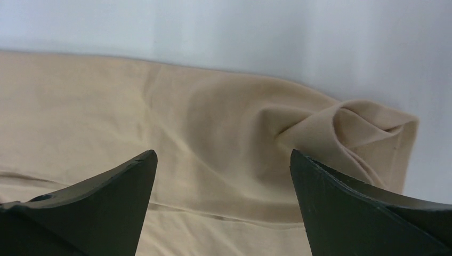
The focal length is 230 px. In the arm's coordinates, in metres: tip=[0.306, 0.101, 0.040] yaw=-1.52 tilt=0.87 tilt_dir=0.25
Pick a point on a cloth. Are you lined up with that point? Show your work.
Cloth: pixel (93, 109)
Where the gripper would land if lowered straight down: (228, 152)
Error right in the picture ≈ -0.125 m
Error up in the picture ≈ 0.032 m
Picture right, in the arm's axes = (cos(yaw), sin(yaw)) = (cos(-1.52), sin(-1.52)) = (0.051, -0.999)
Picture up, in the arm's axes = (-sin(yaw), cos(yaw)) = (0.999, 0.051)
Move = error right × picture right + error up × picture up = -0.125 × (0.051, -0.999) + 0.032 × (0.999, 0.051) = (0.026, 0.127) m
Target = tip + move = (0.306, 0.101) + (0.026, 0.127) = (0.332, 0.228) m
Length of the move = √(0.026² + 0.127²) = 0.130 m
Lined up (within 0.02 m)? 0.130 ≥ 0.02, so no
